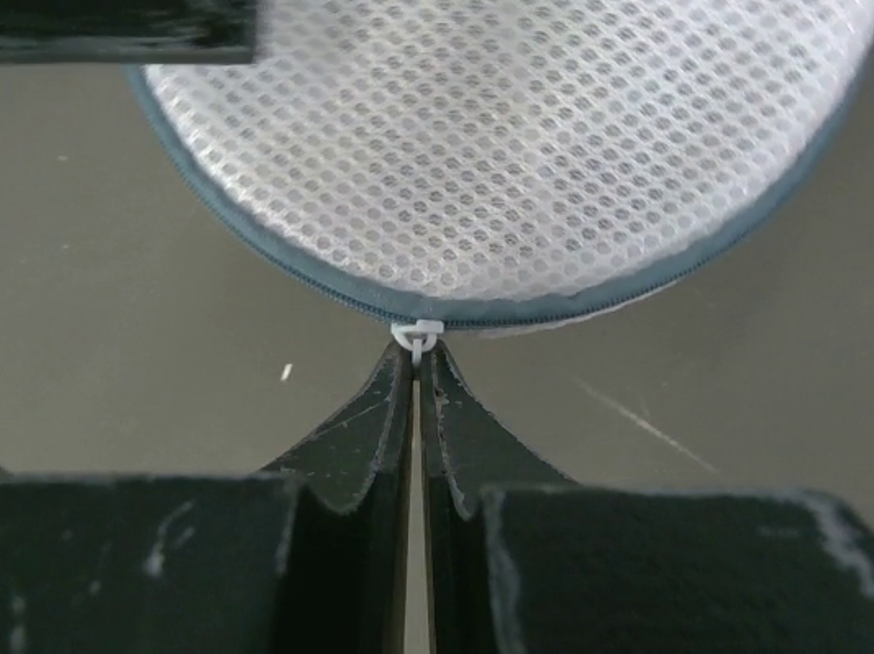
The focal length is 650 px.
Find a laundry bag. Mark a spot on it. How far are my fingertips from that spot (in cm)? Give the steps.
Where the fingertips would meet: at (418, 353), depth ≈ 14.9 cm
Laundry bag: at (517, 81), depth ≈ 12.9 cm
Ahead = object depth − fingertip depth = 12.9 − 14.9 = -2.0 cm
Right of the fingertips ≈ 2.0 cm
Down from the fingertips ≈ -5.7 cm
Distance = √(ahead² + right² + down²) = √((-2.0)² + 2.0² + (-5.7)²) = 6.4 cm
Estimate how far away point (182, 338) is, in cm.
28.4
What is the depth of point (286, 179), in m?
0.132
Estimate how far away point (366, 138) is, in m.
0.133
